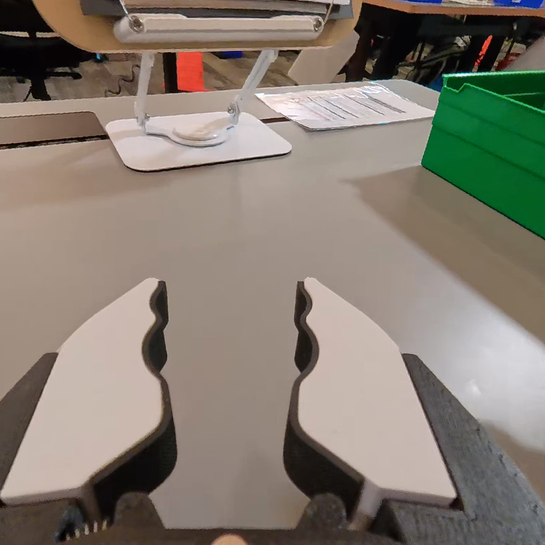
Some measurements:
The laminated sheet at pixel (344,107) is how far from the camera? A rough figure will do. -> 70 centimeters.
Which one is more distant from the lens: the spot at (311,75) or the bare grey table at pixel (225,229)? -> Probably the spot at (311,75).
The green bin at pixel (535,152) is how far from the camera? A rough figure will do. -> Its depth is about 40 centimeters.
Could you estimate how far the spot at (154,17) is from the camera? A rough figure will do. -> Around 34 centimeters.
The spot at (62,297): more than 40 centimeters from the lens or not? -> No.
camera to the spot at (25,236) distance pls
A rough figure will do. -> The spot at (25,236) sits about 31 centimeters away.
